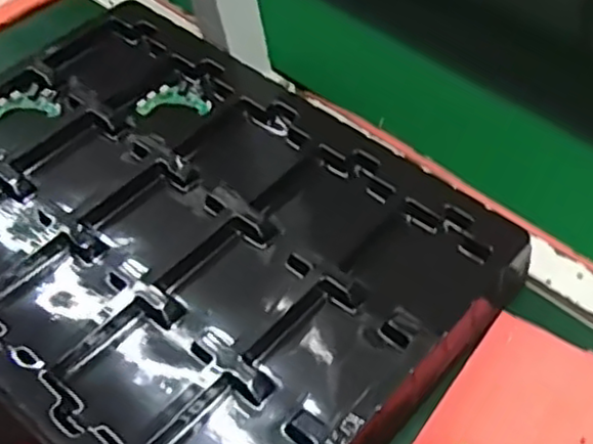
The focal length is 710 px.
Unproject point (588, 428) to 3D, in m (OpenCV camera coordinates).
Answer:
(0.186, 0.132, 0.424)

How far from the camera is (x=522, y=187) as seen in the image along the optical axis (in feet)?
4.37

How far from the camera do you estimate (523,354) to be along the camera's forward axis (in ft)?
1.52

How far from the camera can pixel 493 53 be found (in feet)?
4.41

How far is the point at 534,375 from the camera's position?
1.487 ft

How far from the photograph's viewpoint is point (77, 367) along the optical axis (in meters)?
0.48

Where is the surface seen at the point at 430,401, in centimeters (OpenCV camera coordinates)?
(9.0, 12.0, 45.7)

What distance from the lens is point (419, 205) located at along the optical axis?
0.51 metres

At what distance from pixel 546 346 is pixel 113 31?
0.48m

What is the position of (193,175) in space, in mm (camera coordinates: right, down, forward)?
(-78, -35, 574)

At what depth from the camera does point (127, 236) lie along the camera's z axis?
54.9cm

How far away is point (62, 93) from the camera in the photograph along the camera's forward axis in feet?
2.14

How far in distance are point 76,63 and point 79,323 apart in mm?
285

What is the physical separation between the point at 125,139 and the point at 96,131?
0.079 feet

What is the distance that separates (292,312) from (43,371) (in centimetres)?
16.0

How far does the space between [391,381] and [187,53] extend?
38.0cm

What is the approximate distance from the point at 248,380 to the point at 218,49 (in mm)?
331

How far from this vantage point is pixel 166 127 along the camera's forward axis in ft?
2.03
